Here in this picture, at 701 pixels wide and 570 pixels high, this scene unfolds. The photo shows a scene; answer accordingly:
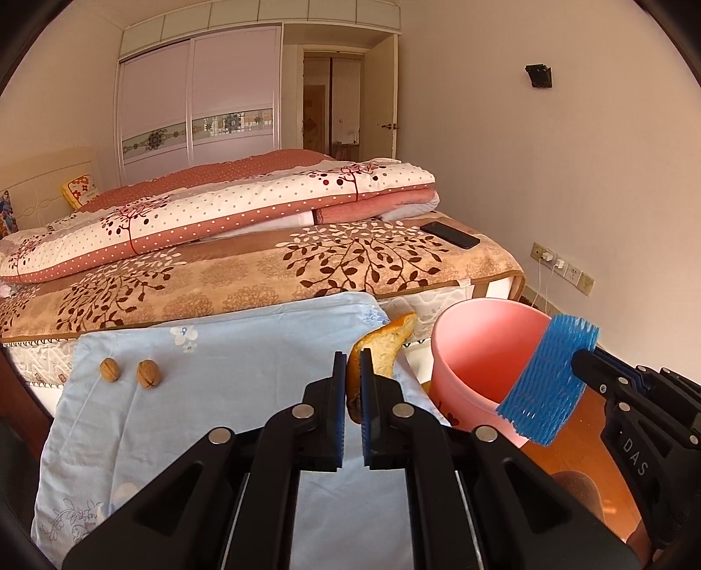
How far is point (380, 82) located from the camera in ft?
7.401

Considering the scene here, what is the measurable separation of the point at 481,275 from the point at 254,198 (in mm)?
554

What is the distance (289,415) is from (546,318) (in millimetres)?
408

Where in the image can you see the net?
(548, 382)

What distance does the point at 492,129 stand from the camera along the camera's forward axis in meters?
1.272

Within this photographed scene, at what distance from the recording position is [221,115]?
189.1 centimetres

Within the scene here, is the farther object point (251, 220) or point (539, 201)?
point (539, 201)

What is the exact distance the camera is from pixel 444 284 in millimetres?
535

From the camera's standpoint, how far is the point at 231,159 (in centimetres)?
213.9

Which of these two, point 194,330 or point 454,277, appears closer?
point 194,330

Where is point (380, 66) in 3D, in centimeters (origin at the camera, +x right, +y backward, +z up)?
(31.3, -213.6, 236.2)

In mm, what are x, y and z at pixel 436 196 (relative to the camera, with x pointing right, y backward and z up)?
(257, -759, 281)

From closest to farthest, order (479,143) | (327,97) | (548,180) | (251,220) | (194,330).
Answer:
(194,330) → (251,220) → (548,180) → (479,143) → (327,97)

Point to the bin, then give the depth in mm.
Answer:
(478, 351), 399 mm

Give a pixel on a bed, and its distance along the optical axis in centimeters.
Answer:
[263, 272], 49.4 centimeters

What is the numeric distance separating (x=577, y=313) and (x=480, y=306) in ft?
3.554

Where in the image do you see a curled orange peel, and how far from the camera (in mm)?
(386, 347), 130 mm

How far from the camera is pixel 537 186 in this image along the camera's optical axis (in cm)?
109.4

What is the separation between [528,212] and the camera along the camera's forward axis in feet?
3.948

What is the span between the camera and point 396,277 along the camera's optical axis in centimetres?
51.4

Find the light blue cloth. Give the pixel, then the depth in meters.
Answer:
(219, 395), 0.269 meters

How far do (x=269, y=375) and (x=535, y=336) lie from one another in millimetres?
392
